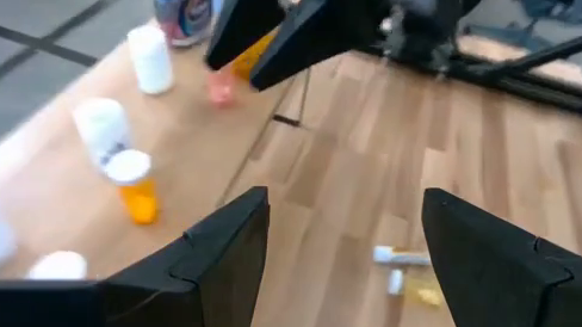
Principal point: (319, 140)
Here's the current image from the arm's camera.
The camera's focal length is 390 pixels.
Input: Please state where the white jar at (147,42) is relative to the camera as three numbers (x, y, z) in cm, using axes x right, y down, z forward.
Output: (-15.8, -9.0, 35.6)
